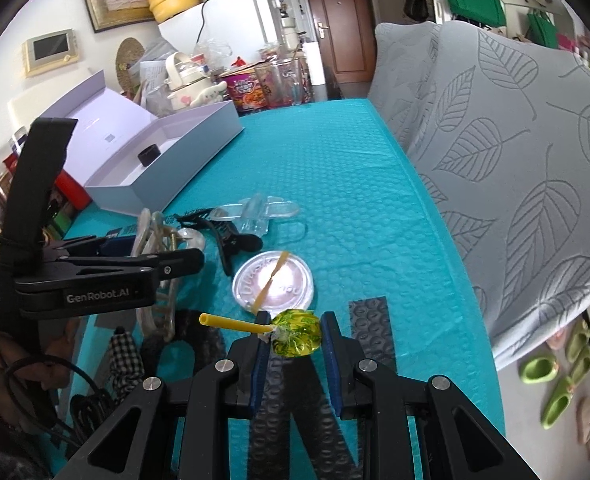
**Question:** closer to camera: the point at <207, 135> or the point at <256, 198>? Reply in plain English.
**Answer:** Comparing how far the point at <207, 135> and the point at <256, 198> are from the camera, the nearer is the point at <256, 198>.

**Question:** Is the point at <335, 225> in front of the point at <455, 331>, as seen from the camera? (Y/N)
**Answer:** N.

**Question:** Okay, the point at <187, 115> versus the point at <440, 117>: which one's closer to the camera? Reply in plain English.
**Answer:** Measured from the camera, the closer of the point at <187, 115> and the point at <440, 117> is the point at <440, 117>.

**Question:** Distance between the point at <207, 135> and the point at <455, 331> please
I need it in cm. Reply in plain English.
**Answer:** The Euclidean distance from the point at <207, 135> to the point at <455, 331> measures 36.0 cm.

**Question:** What's the 3D distance the point at <256, 198> to the point at <335, 225>? I need it in cm. Reply in plain English.
**Answer:** Going straight from the point at <256, 198> to the point at <335, 225> covers 7.5 cm.

**Question:** How far away does the point at <453, 164> sit from the point where this was shot? I need it in cm. Reply in plain English.
**Answer:** The point at <453, 164> sits 29.3 cm from the camera.

**Question:** dist the point at <187, 115> to the point at <440, 117>? I need it in cm. Reply in plain English.
**Answer:** As the crow flies, the point at <187, 115> to the point at <440, 117> is 45.0 cm.

